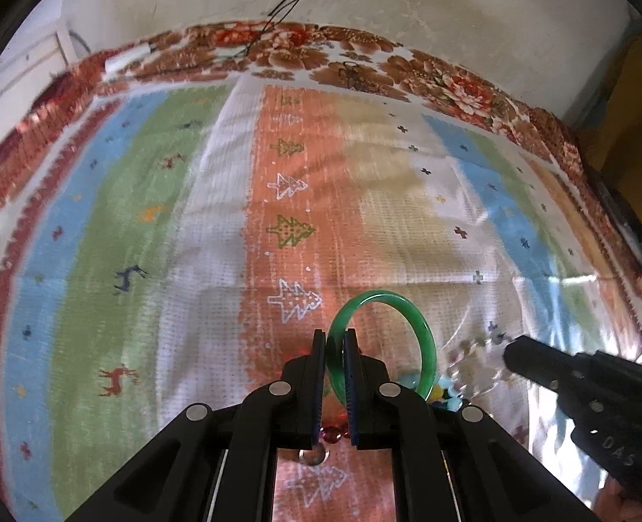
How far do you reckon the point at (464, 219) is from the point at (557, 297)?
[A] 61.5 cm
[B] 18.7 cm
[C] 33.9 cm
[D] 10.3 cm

B

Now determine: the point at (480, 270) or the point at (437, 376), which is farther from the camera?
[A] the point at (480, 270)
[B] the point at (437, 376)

A

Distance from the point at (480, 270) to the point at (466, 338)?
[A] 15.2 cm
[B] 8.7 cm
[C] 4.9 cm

B

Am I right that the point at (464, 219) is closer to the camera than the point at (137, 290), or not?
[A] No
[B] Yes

A

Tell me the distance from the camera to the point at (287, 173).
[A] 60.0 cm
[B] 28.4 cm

B

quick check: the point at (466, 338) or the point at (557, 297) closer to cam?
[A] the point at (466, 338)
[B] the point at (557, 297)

A

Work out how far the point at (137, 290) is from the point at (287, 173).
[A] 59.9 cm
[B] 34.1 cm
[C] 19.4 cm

C

